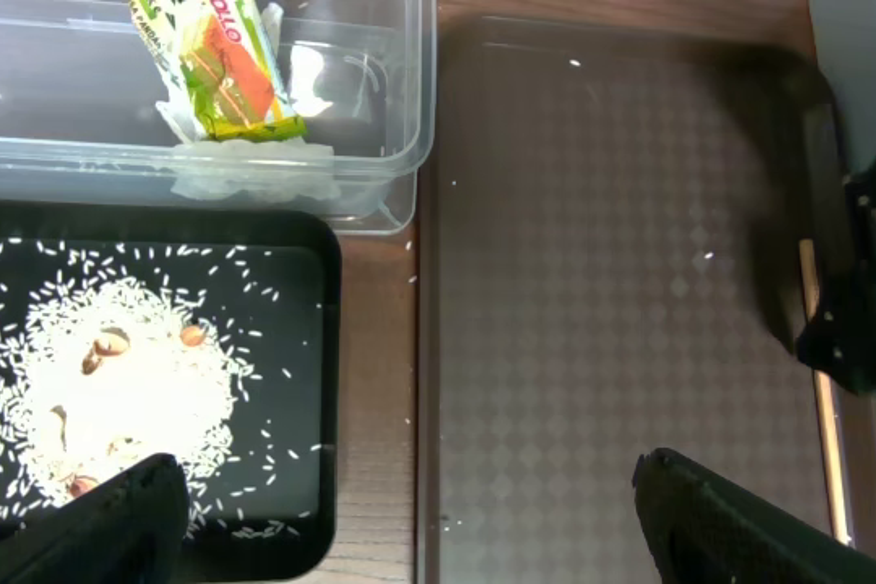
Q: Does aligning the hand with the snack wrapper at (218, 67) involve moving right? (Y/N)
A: N
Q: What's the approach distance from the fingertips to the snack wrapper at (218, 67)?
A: 213 mm
